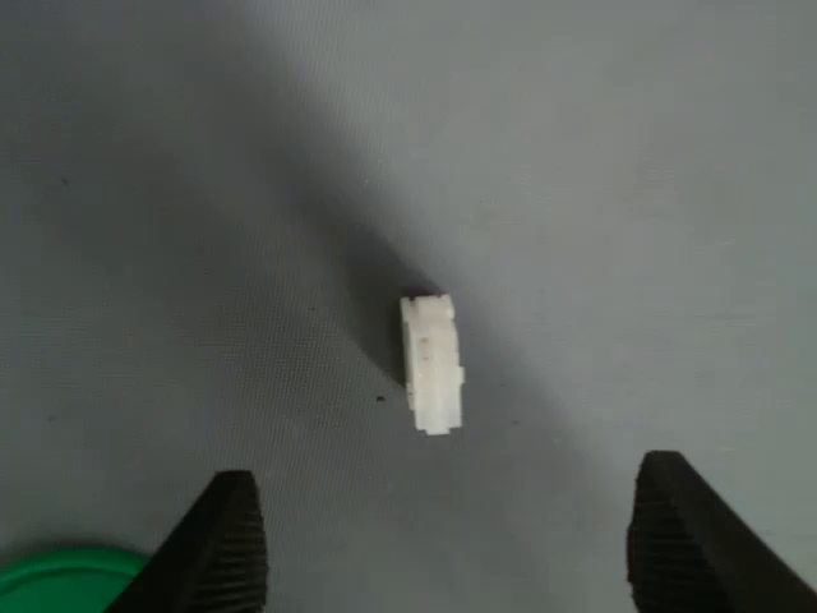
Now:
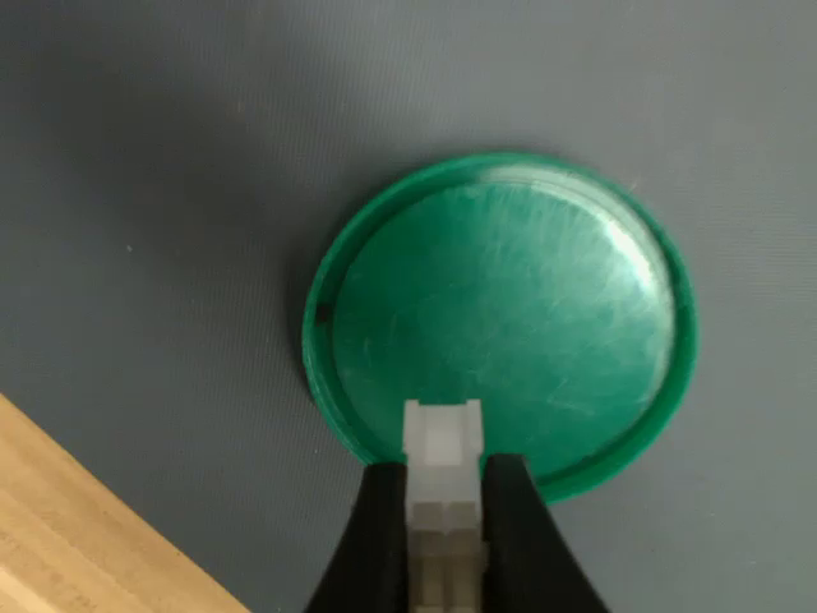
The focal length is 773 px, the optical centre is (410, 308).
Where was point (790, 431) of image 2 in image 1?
out of view
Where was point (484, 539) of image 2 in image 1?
on the gripper
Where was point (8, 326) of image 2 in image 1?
out of view
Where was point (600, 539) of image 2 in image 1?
out of view
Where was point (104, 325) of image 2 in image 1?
out of view
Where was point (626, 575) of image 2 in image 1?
out of view
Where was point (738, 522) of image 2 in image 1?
out of view
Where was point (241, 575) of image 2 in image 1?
out of view
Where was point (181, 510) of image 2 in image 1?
out of view
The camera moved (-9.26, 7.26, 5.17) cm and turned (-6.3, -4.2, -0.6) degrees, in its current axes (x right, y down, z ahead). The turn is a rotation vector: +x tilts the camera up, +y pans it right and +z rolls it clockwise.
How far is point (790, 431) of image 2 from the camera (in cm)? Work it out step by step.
Same point in image 1: out of view, so can't triangulate
Depth by eye ≈ 18.1 cm
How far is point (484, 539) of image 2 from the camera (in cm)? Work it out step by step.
Same point in image 1: it moves with the camera, so can't triangulate
Depth by eye ≈ 9.8 cm
